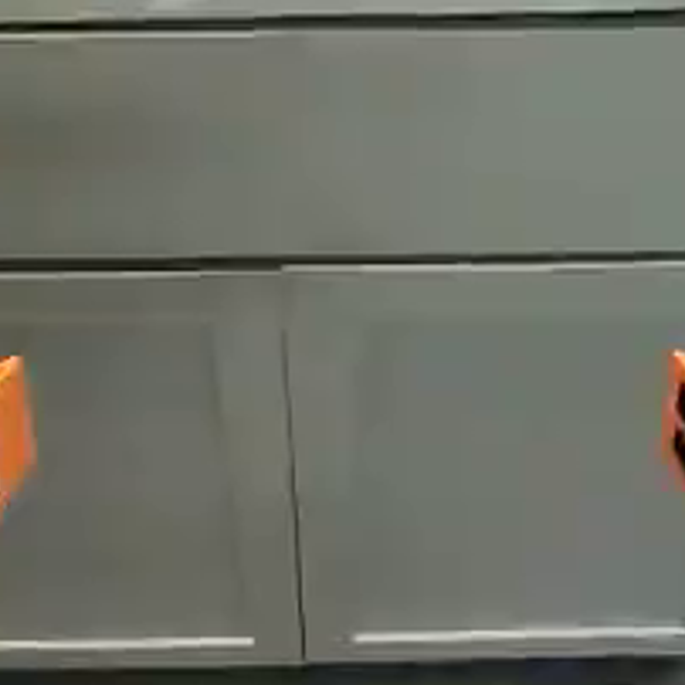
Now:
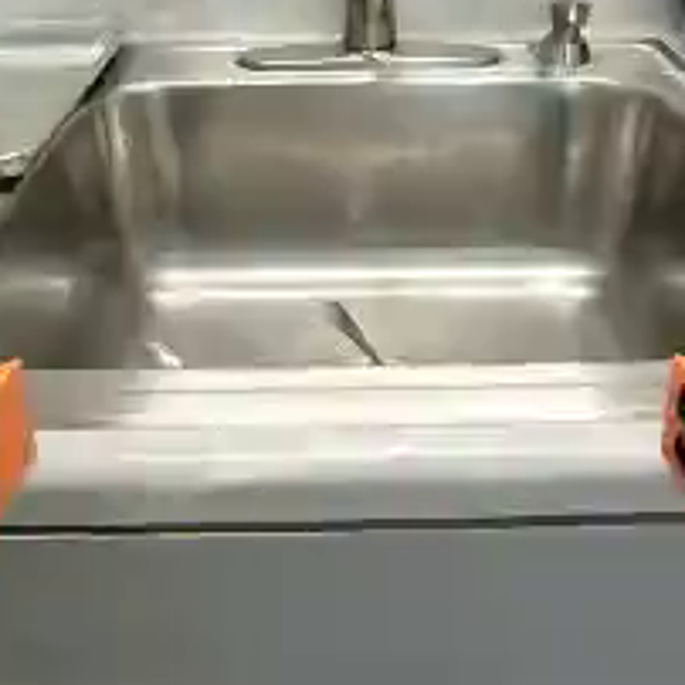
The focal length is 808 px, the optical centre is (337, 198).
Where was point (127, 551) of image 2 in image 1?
[139, 49]
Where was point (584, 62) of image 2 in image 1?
out of view
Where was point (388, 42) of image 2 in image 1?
out of view
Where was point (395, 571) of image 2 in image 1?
[388, 79]
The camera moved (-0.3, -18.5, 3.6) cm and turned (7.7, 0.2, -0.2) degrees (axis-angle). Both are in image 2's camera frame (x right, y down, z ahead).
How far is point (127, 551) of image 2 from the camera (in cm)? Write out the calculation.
Same point in image 1: (139, 49)
Lens distortion: small
Without the rotation = (139, 49) rotated by (-7.7, -0.2, 0.2) degrees = (139, 158)
Disparity in y = 158 - 551 = -393 px
Pixels from centre = 158 - 198 = -40 px
Depth = (focal length * move down - pixels from centre * move ahead) / disparity = (808 * (-18.5) - (-40) * 3.6) / (-393) = (-14948 - (-144)) / (-393) = -14804 / (-393) = 37.7 cm
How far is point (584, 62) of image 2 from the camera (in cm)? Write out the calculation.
Same point in image 1: out of view, so can't triangulate
Depth: about 78.9 cm
